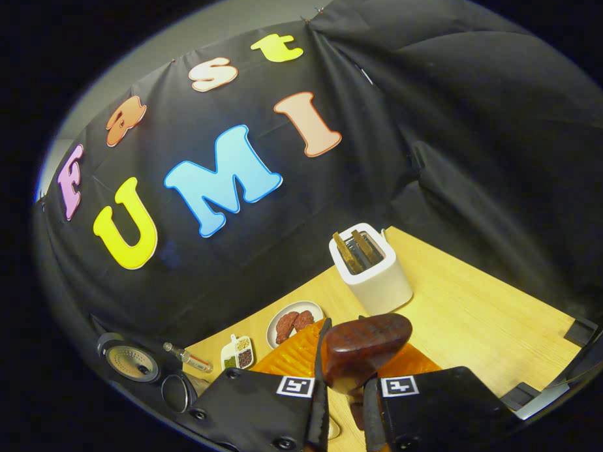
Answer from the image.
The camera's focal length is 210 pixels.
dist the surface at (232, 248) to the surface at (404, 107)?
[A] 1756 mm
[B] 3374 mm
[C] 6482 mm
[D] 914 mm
[D]
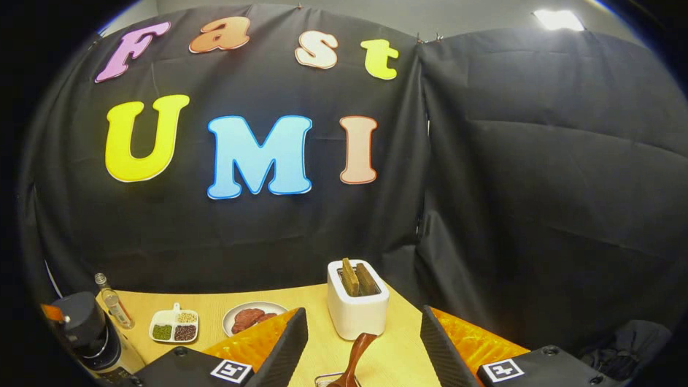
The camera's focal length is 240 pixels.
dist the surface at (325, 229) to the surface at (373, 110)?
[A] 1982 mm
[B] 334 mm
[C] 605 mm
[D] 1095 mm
[C]
